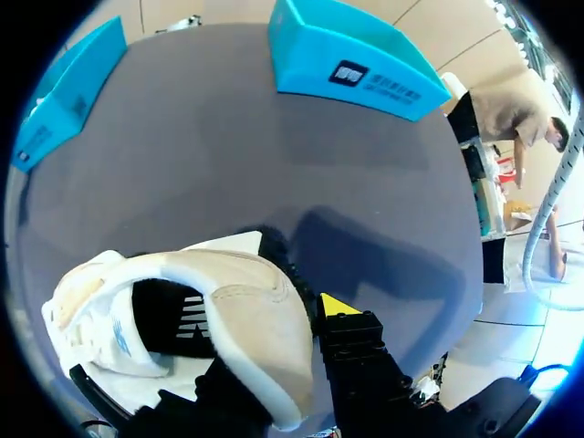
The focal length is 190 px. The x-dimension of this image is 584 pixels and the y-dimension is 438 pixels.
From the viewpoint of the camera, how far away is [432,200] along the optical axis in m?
0.36

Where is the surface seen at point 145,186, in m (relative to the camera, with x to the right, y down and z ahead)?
(-0.211, -0.050, 0.186)

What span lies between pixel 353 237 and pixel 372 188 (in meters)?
0.09

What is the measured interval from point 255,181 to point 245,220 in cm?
5.3

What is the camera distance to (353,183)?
0.29 metres

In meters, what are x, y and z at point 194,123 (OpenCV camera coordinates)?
(-0.160, -0.147, 0.217)

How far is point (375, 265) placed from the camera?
0.28 m

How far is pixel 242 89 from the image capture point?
24.9 cm

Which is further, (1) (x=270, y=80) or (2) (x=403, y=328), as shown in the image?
(2) (x=403, y=328)

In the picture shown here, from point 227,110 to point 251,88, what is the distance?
66mm

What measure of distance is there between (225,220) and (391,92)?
373mm

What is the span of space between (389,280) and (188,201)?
0.32m

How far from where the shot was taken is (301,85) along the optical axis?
25.9cm

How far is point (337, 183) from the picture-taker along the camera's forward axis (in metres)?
0.28

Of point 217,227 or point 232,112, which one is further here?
point 232,112

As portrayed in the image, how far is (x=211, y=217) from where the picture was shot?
8.44 inches

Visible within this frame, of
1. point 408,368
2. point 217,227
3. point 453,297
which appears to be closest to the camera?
point 217,227

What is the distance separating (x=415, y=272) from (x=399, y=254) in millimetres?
62

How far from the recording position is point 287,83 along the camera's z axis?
251 millimetres

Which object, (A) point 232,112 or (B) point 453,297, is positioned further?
(B) point 453,297

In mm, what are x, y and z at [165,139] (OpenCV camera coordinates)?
(-198, -121, 200)

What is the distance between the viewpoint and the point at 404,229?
1.042ft

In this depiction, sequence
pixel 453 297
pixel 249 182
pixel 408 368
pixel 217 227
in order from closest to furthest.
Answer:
1. pixel 217 227
2. pixel 249 182
3. pixel 408 368
4. pixel 453 297
